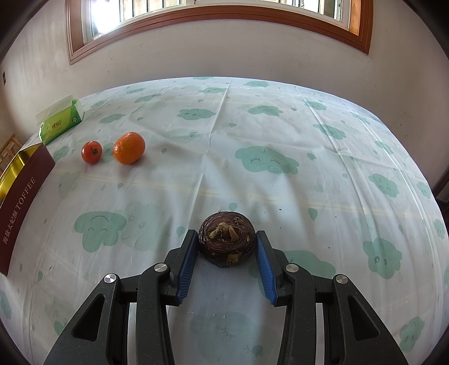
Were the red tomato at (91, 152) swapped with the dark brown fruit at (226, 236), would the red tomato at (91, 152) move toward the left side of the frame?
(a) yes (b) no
(b)
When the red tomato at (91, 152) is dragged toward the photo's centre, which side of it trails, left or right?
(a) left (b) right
(a)
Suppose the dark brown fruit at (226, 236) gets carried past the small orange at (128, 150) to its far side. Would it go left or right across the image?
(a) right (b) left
(b)
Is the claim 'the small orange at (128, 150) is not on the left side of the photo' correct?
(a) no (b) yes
(a)
